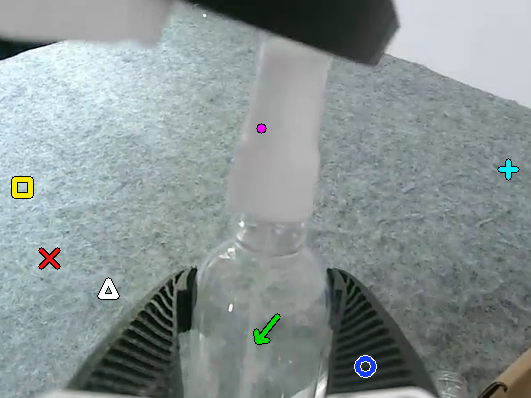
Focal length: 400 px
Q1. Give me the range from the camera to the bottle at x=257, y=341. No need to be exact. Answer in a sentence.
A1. Relative to the camera, the bottle at x=257, y=341 sits at a depth of 5 inches.

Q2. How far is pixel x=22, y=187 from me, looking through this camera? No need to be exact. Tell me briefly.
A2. The depth of pixel x=22, y=187 is 13 inches.

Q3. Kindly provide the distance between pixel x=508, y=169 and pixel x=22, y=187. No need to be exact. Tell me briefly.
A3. Straight-line distance, pixel x=508, y=169 to pixel x=22, y=187: 16 inches.

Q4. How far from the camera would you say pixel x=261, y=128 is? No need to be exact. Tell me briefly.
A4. The camera depth at pixel x=261, y=128 is 3 inches.

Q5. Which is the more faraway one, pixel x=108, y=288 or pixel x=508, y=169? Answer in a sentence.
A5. Of pixel x=108, y=288 and pixel x=508, y=169, the one with the larger depth is pixel x=508, y=169.

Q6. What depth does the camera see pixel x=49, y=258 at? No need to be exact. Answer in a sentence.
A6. The estimated depth of pixel x=49, y=258 from the camera is 11 inches.

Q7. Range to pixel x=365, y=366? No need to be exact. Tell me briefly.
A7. Pixel x=365, y=366 sits 3 inches from the camera.

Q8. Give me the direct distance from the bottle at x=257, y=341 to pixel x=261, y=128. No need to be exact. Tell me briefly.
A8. From the bottle at x=257, y=341 to pixel x=261, y=128 it is 3 inches.

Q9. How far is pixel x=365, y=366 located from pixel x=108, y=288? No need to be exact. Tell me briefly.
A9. Between pixel x=365, y=366 and pixel x=108, y=288, the distance is 9 inches.

